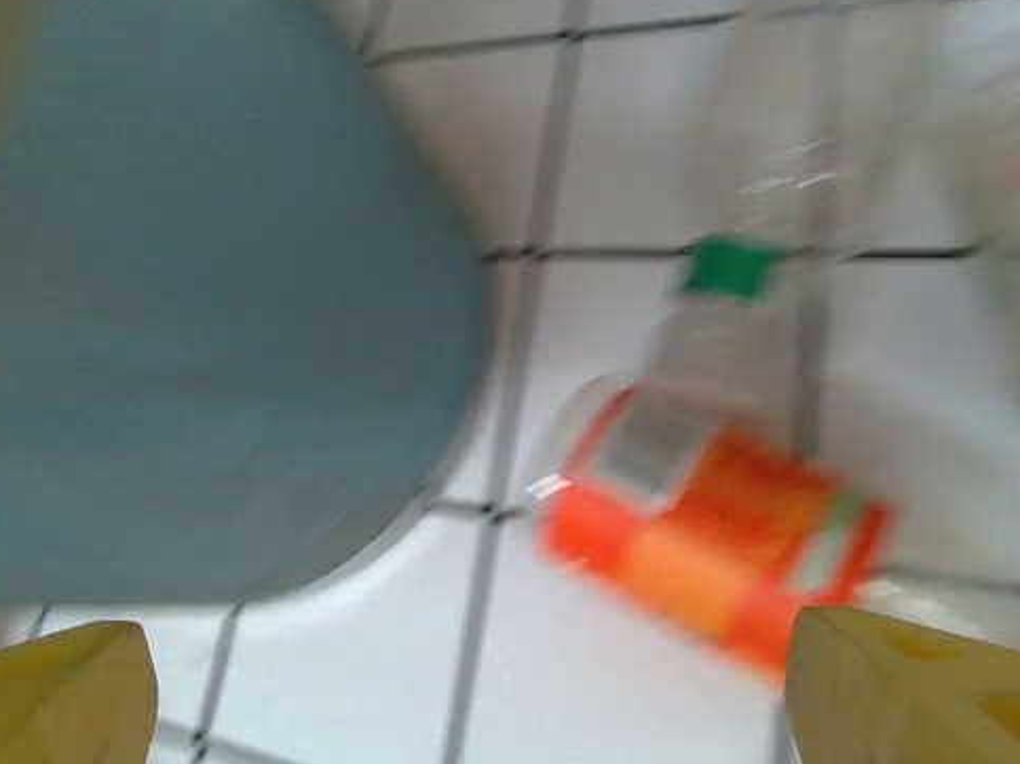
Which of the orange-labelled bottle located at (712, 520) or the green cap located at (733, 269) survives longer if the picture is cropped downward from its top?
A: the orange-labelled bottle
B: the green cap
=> A
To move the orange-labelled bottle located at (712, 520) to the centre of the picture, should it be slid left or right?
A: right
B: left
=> B
